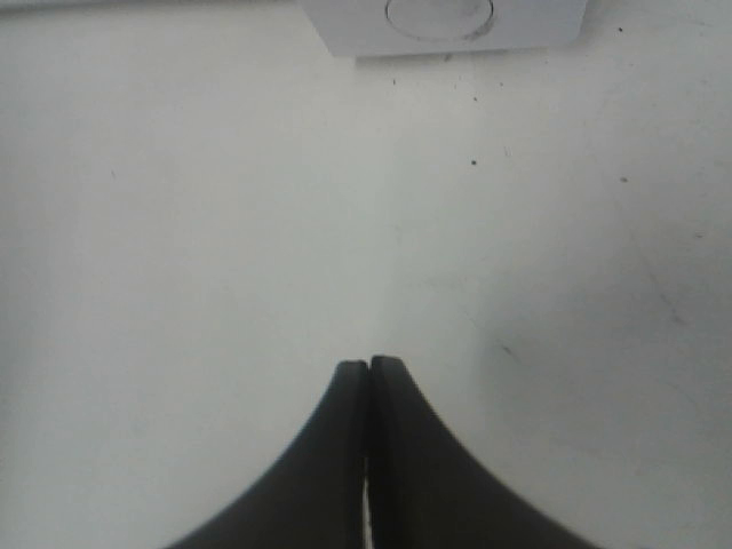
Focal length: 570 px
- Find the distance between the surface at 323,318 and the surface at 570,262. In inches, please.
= 3.9
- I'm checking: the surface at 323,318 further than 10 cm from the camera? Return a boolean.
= true
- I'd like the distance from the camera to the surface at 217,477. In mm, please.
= 233
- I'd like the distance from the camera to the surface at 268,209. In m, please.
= 0.247
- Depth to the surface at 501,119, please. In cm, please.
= 23.0
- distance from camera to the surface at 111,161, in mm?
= 269
